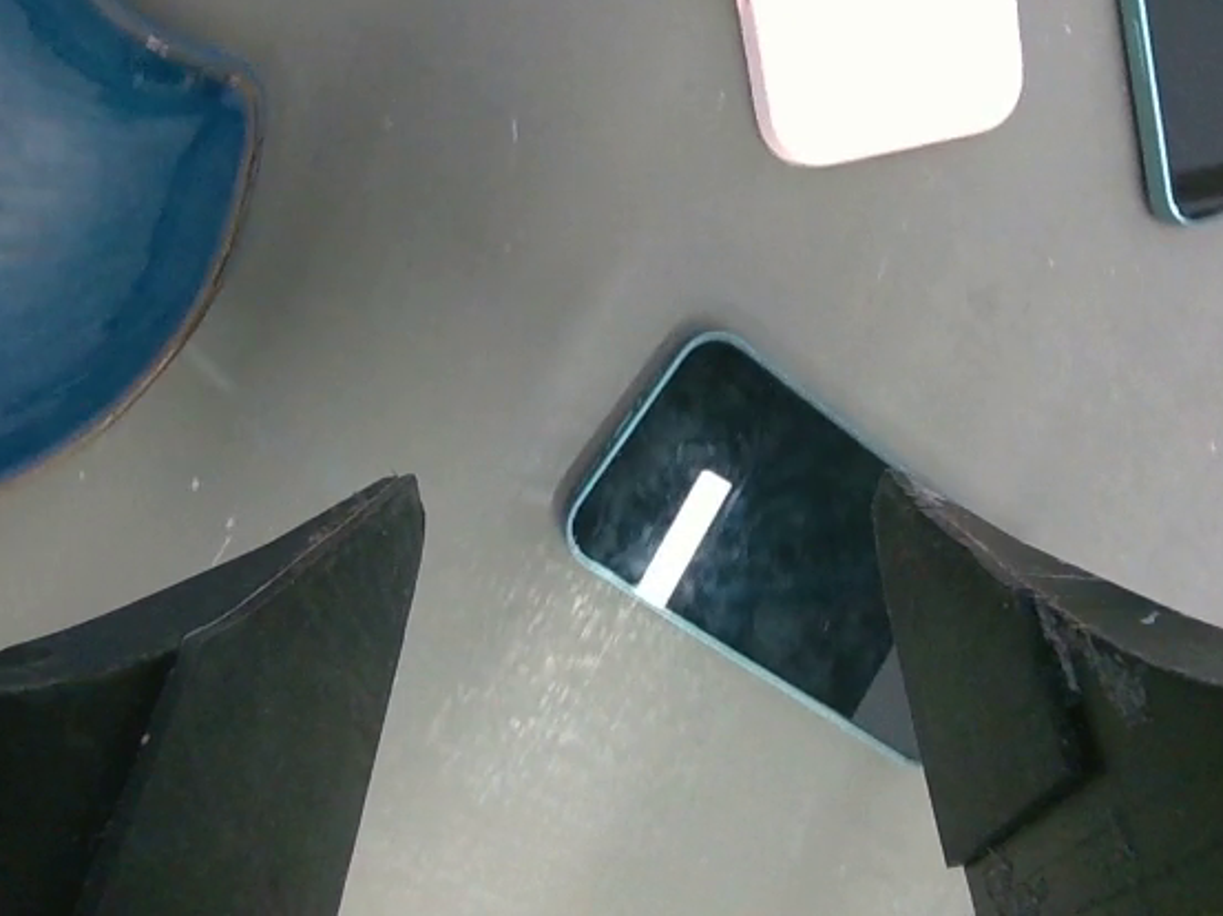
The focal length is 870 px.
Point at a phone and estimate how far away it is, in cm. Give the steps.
Pixel: (724, 507)
Opposite edges: (728, 651), (862, 445)
Span in pixels = √((862 - 728)² + (651 - 445)²) = 246 px
Real span ≈ 6.9 cm
Distance from the camera = focal length · real span / span in pixels = 870 · 6.9 / 246 = 24.4 cm
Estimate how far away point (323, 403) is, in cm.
20.6
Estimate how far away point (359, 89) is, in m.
0.197
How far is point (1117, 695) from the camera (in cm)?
7.2
